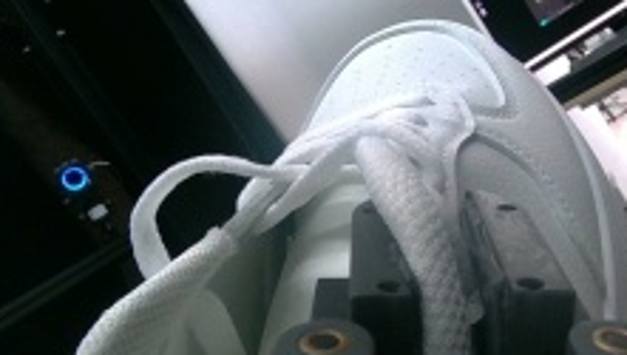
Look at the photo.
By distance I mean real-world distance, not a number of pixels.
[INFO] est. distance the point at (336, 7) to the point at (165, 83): 1.8 ft.
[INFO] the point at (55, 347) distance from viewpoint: 4.7 ft.
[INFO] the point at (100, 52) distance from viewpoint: 5.5 ft.
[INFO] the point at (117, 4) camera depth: 5.3 ft.
